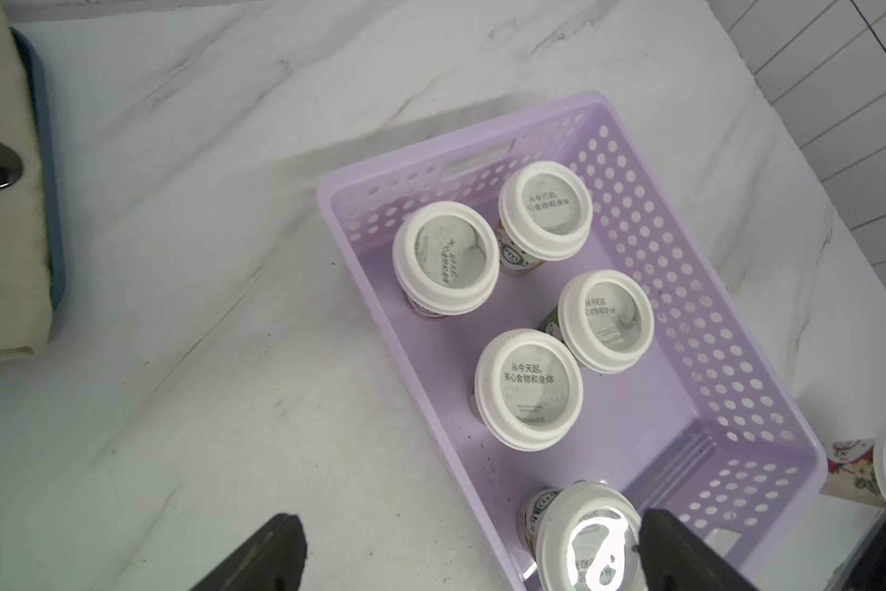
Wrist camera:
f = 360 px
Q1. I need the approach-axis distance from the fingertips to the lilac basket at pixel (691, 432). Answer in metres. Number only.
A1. 0.200

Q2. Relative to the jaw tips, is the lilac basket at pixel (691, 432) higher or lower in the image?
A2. higher

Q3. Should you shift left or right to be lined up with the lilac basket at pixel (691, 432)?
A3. right

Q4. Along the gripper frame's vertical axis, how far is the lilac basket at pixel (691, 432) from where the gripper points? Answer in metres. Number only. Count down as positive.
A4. 0.156

